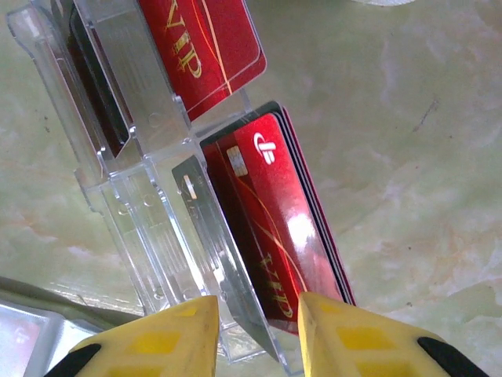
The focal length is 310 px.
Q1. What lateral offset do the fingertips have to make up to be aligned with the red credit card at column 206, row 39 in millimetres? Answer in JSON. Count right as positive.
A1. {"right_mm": -18}

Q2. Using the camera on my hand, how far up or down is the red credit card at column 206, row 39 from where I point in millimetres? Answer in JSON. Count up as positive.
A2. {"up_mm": 75}

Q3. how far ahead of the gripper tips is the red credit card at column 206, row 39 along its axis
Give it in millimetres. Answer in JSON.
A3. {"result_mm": 47}

